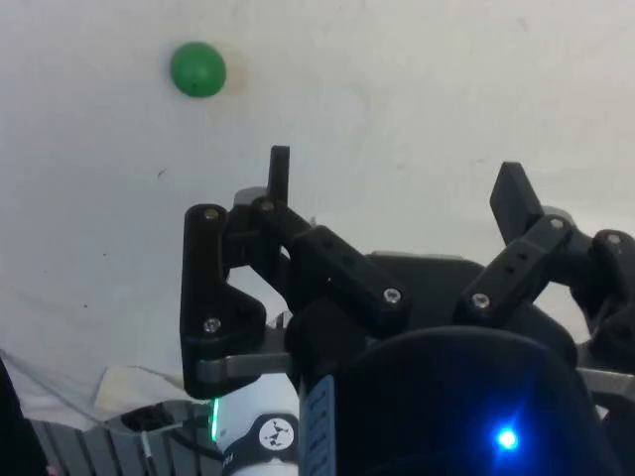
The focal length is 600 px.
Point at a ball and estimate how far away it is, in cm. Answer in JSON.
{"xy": [197, 68], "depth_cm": 47.1}
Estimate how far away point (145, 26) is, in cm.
48.6
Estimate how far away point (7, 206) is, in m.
0.60
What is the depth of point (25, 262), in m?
0.65
